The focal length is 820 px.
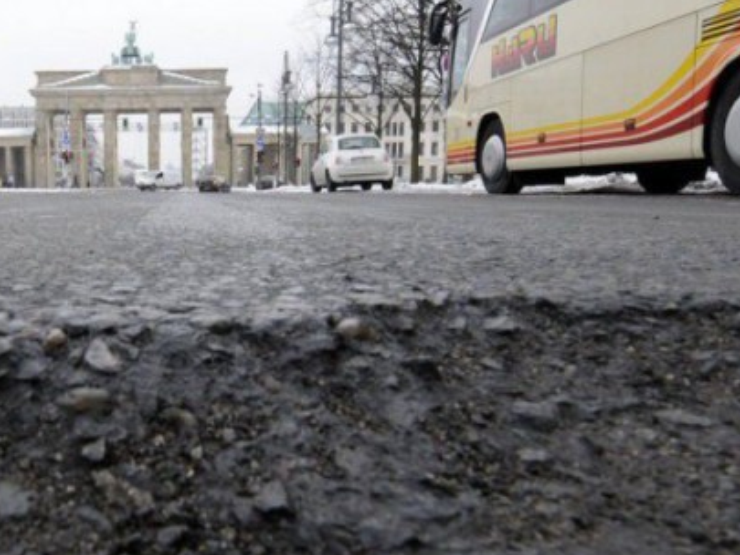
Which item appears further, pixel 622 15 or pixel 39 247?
pixel 622 15

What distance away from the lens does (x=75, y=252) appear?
2.44 meters

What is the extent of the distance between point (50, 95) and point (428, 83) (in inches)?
1963

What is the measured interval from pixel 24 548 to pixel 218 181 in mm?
42894

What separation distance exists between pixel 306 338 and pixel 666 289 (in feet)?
2.55

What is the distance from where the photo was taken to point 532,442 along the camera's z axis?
3.25ft

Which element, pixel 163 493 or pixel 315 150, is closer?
pixel 163 493

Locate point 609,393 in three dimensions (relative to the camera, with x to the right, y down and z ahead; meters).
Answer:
(0.32, 0.15, 1.12)

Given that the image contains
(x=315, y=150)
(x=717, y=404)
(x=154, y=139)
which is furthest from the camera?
(x=154, y=139)

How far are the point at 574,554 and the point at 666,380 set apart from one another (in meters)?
0.42

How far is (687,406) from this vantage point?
109cm

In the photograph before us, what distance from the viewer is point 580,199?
29.4ft

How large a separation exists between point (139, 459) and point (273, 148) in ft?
258

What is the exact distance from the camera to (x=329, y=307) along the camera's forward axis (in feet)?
4.51

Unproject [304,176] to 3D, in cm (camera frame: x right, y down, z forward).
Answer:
(-548, -836, 6808)

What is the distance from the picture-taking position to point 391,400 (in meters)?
1.06

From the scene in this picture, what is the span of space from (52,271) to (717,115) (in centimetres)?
725

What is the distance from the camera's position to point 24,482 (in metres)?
0.82

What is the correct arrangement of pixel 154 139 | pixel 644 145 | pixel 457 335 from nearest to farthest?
pixel 457 335, pixel 644 145, pixel 154 139

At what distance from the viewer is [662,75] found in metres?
8.41

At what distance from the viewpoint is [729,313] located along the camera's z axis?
1399 millimetres

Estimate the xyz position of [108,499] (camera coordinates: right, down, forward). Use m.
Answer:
(-0.27, 0.23, 0.81)

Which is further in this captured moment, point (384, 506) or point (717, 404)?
point (717, 404)
